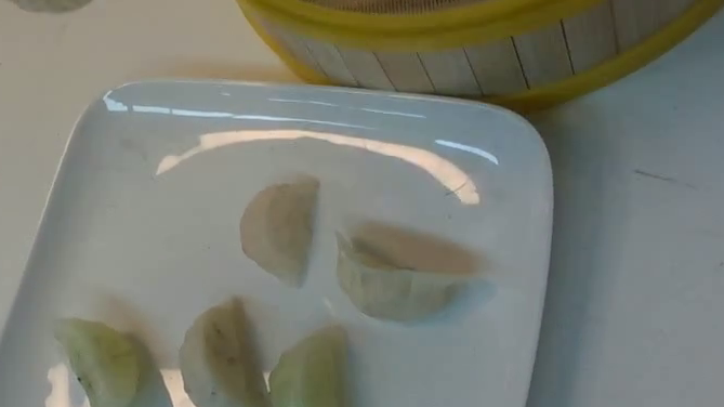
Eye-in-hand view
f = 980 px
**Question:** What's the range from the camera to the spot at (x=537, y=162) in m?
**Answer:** 0.385 metres.

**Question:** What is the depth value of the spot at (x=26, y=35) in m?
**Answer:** 0.530 metres.

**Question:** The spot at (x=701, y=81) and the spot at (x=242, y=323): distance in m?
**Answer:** 0.209 metres.

